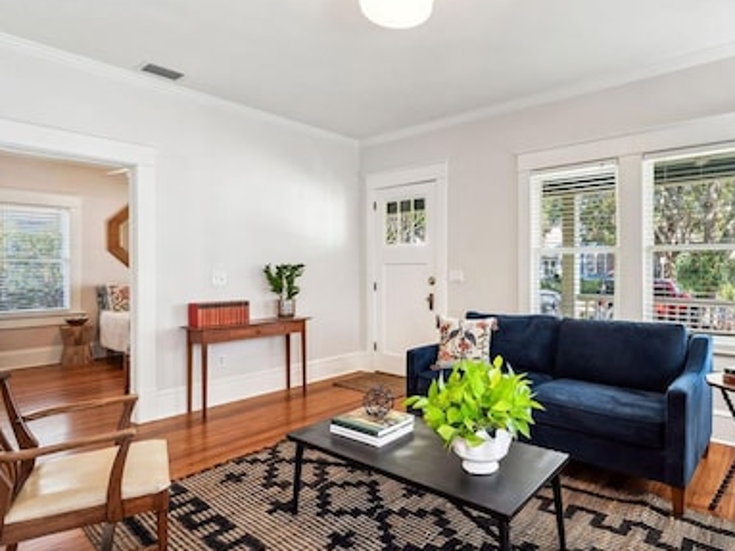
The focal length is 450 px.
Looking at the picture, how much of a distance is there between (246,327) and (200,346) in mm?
401

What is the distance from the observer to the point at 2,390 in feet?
6.98

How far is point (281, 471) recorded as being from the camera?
2872 mm

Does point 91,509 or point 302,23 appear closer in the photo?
point 91,509

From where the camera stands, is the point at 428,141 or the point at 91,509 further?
the point at 428,141

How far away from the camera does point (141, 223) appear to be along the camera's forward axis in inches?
159

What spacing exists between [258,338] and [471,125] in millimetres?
2942

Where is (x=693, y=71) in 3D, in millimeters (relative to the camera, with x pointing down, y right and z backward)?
(-1466, 2355, -2822)

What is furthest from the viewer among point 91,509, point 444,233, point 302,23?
point 444,233

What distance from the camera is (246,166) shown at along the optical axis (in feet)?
15.0

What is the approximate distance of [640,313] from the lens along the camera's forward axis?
10.4 feet

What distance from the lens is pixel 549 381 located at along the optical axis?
289 centimetres

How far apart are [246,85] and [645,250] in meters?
3.51

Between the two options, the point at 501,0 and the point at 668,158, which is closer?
the point at 501,0

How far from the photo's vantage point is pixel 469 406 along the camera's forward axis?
171 centimetres

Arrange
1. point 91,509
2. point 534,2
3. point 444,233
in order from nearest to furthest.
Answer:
point 91,509 < point 534,2 < point 444,233

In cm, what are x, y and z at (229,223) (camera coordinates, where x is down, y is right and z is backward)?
(-50, -121, -451)

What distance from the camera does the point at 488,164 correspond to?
164 inches

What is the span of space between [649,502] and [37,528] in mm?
2610

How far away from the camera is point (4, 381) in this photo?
2.17 meters

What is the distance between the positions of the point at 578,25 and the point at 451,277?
2538 millimetres

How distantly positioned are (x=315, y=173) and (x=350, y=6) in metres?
2.54

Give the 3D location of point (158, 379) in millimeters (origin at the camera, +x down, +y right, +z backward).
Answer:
(835, -1635, -4137)
